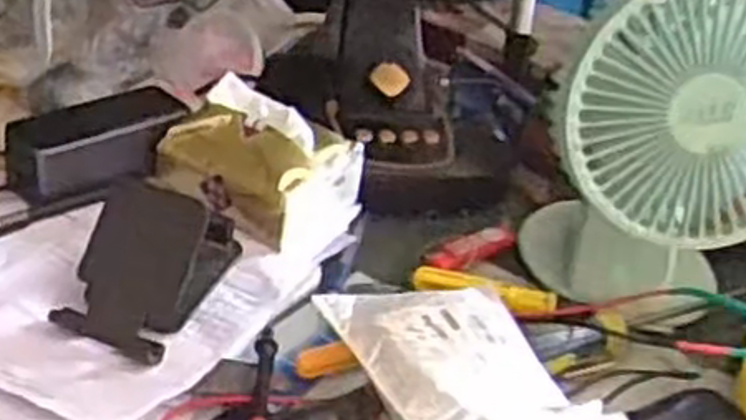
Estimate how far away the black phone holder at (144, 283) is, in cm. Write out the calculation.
Endpoints: (191, 196), (115, 351)
Actual size ~ 10.3 cm
Size in the image = sqrt((191 - 115)**2 + (351 - 196)**2) = 173 px
Focal length ~ 1110 px
Depth = focal length * actual size / size in the image = 1110 * 10.3 / 173 = 66.1 cm
